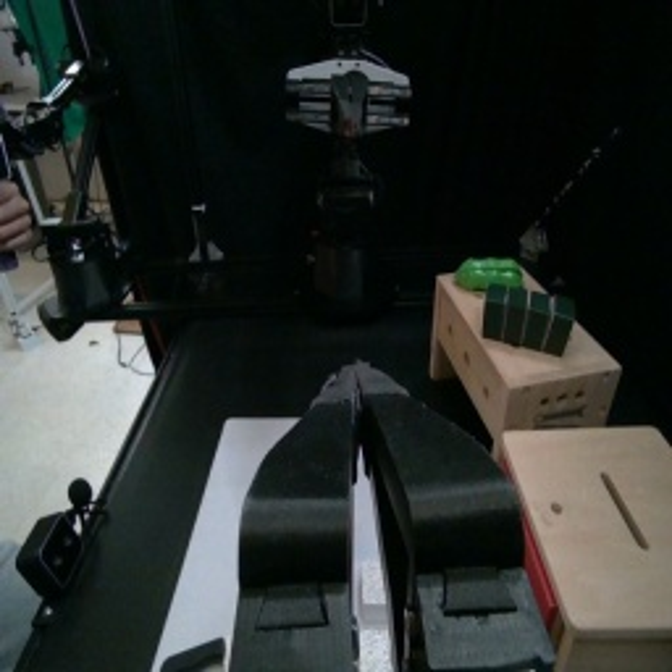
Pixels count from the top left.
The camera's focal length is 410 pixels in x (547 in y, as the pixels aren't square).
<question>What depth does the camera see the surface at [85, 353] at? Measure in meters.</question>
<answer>The surface at [85, 353] sits about 1.957 m away.</answer>
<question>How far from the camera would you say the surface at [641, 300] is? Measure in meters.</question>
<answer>About 0.598 m from the camera.</answer>
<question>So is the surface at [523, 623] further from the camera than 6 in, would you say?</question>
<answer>Nope.</answer>
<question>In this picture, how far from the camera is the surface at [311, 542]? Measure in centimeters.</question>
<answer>It's roughly 7.1 cm from the lens.</answer>
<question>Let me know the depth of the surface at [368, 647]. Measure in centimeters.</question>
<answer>Maybe 35.3 cm.</answer>
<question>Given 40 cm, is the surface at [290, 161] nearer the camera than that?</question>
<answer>Nope.</answer>
